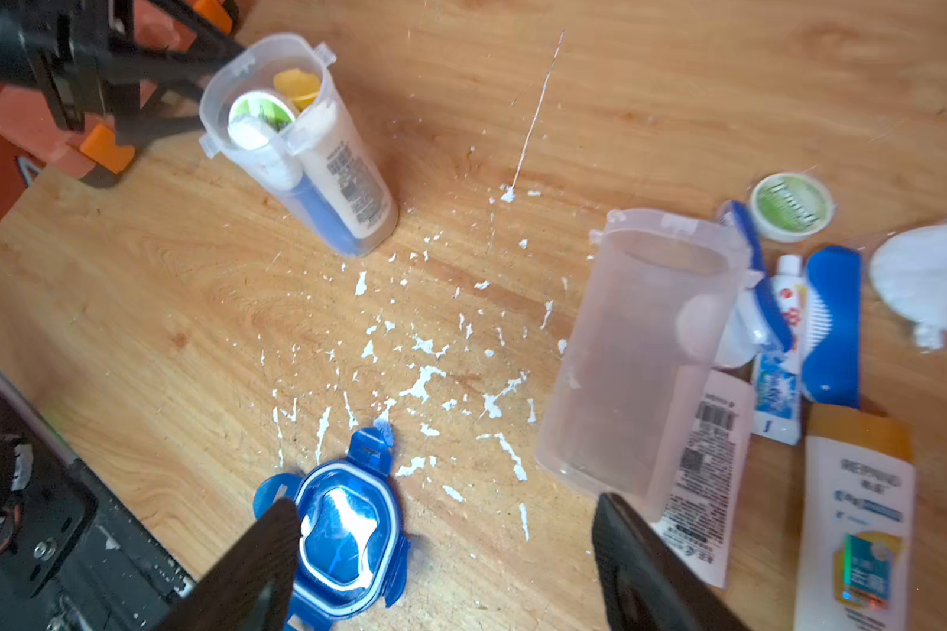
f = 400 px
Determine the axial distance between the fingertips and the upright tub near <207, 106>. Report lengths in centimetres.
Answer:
approx. 19.0 cm
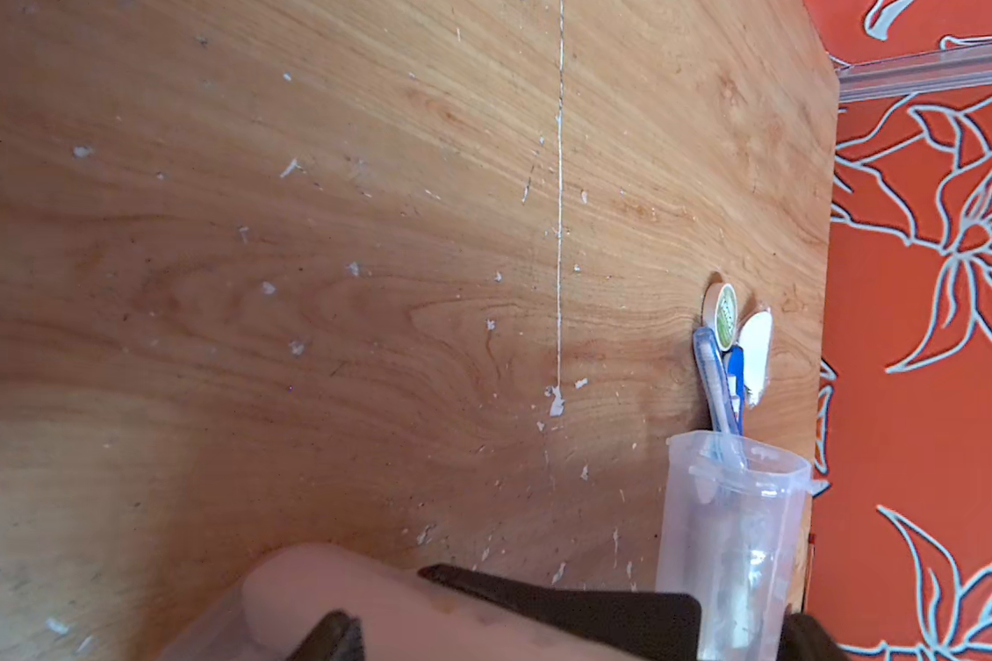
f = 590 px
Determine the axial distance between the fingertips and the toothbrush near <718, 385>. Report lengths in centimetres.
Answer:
approx. 26.9 cm
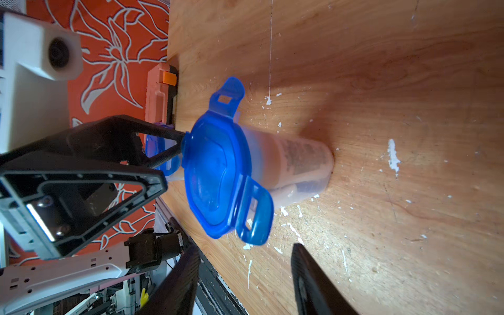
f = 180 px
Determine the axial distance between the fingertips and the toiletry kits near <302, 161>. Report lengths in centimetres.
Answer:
approx. 8.1 cm
